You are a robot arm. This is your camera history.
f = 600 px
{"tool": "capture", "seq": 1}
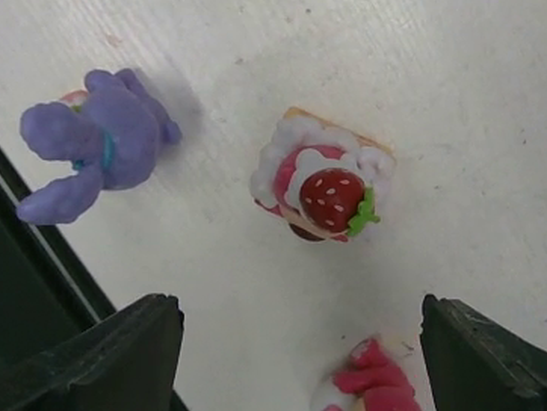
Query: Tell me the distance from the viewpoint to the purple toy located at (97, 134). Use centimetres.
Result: 19.1
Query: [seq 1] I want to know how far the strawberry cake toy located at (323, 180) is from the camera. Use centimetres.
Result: 18.8
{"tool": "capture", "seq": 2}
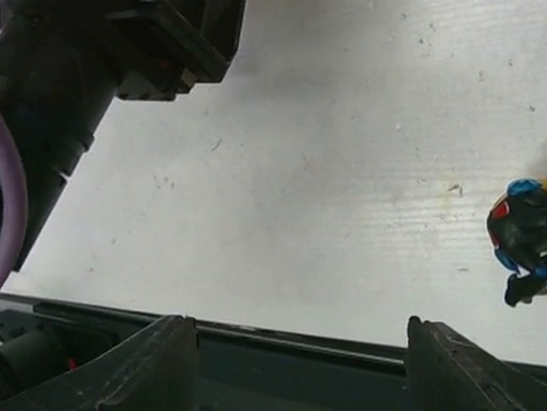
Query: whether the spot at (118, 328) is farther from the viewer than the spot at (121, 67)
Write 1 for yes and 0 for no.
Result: 1
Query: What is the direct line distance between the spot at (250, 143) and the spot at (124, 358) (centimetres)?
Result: 33.1
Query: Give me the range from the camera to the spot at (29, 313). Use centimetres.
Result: 65.3
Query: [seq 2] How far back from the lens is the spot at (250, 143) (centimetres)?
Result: 42.3
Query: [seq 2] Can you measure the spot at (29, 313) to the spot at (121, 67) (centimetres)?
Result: 45.9
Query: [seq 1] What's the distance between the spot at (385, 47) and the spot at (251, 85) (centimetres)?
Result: 5.7
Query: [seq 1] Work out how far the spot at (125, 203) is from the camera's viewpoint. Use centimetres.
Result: 26.1
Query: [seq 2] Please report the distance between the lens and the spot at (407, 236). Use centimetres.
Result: 36.8
